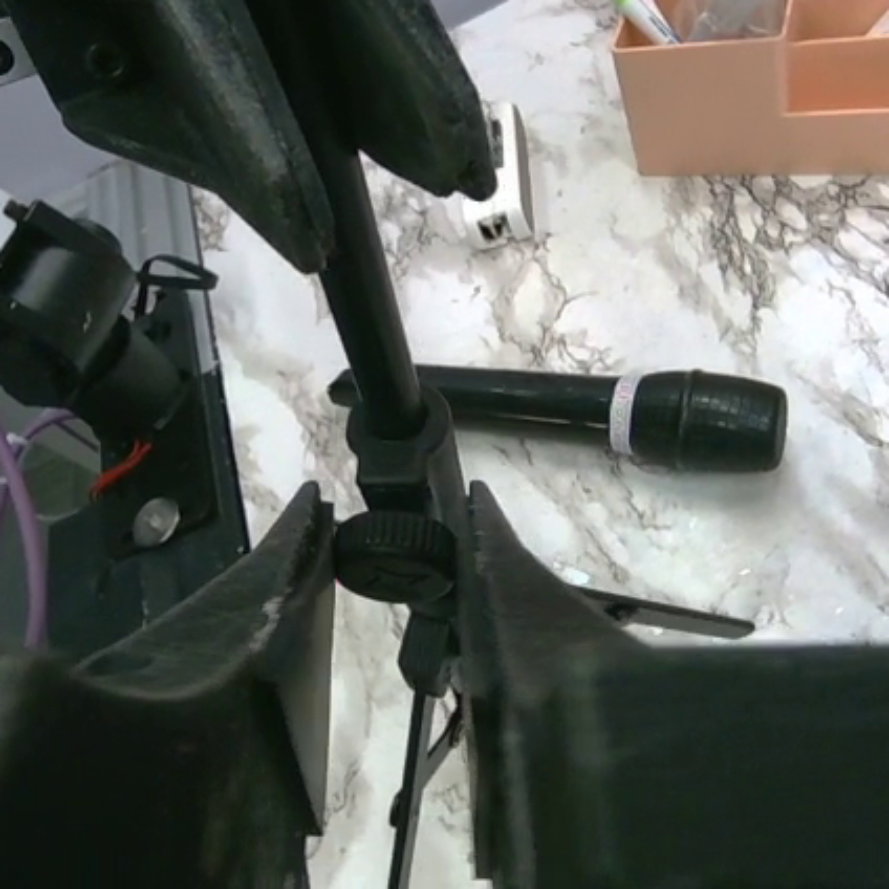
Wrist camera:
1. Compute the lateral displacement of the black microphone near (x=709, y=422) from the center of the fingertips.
About 118 mm right, I think.
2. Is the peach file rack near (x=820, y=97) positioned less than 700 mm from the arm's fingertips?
yes
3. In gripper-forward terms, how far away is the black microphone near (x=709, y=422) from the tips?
129 mm from the fingertips.
